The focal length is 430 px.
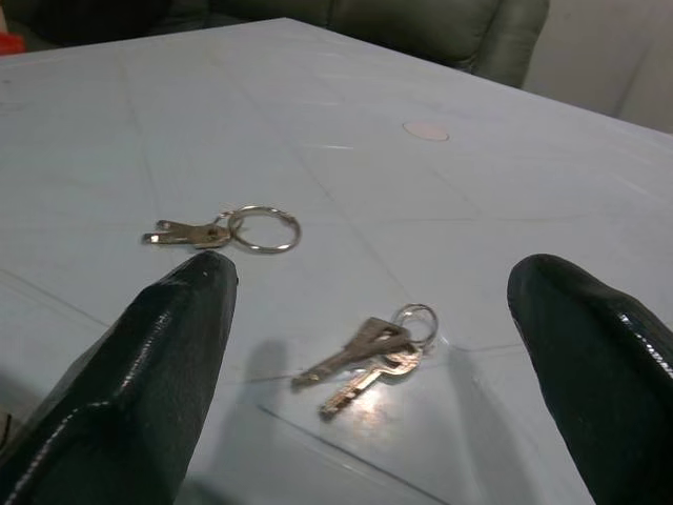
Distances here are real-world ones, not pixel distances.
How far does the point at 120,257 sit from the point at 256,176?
0.380 feet

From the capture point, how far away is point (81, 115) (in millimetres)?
329

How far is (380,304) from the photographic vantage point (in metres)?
0.215

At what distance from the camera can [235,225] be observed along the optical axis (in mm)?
245

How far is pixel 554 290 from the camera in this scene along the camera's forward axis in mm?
84

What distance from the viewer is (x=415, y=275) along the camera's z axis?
240mm

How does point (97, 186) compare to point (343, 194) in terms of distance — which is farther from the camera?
point (343, 194)

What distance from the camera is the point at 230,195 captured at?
0.272 meters

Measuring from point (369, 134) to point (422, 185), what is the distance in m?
0.101

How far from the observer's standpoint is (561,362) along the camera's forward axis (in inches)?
3.18

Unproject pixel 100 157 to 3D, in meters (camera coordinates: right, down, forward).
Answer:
(-0.155, -0.062, 0.283)

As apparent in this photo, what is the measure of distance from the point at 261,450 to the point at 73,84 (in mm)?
373

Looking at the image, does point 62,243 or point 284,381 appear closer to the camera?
point 284,381

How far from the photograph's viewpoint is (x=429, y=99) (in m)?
0.557

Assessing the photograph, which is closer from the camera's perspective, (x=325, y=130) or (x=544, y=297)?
(x=544, y=297)

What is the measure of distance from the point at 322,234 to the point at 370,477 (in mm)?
141

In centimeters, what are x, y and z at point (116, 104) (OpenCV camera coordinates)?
(-18.2, -12.2, 35.7)
